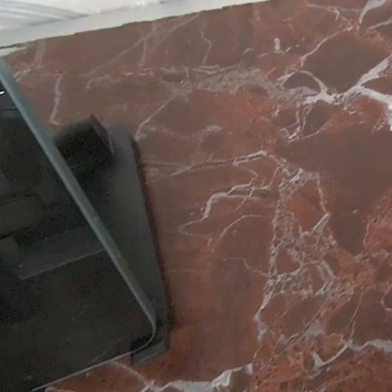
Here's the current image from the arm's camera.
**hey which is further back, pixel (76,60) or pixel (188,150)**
pixel (76,60)

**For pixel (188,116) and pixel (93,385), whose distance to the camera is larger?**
pixel (188,116)

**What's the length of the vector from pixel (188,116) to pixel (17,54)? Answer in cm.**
approx. 12.5 cm

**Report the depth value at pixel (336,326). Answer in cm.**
approx. 21.3 cm

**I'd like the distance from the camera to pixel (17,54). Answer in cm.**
approx. 35.8 cm

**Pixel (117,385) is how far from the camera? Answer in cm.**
approx. 23.4 cm

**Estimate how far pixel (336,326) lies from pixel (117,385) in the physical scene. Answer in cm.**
approx. 10.0 cm

